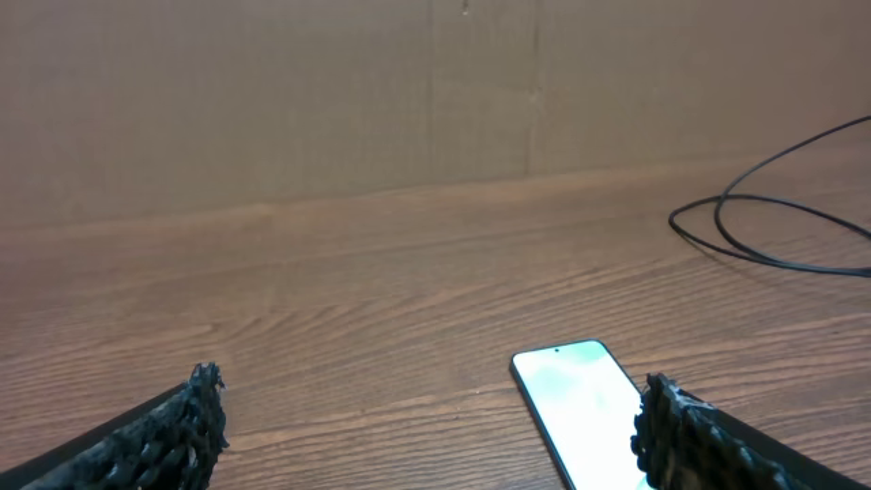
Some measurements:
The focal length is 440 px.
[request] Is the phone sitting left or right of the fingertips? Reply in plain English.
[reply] Looks like right.
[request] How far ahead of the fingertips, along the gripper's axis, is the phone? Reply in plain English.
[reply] The phone is 156 mm ahead.
